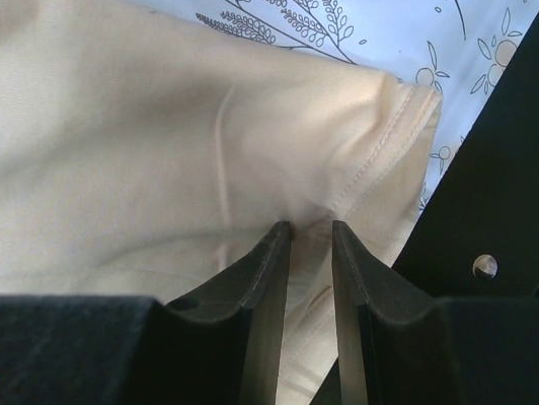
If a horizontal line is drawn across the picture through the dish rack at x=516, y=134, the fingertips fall below it.
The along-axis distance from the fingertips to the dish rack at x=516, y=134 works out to 1.1 cm.
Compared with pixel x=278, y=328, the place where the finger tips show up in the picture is higher.
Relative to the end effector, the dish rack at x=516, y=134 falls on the right.
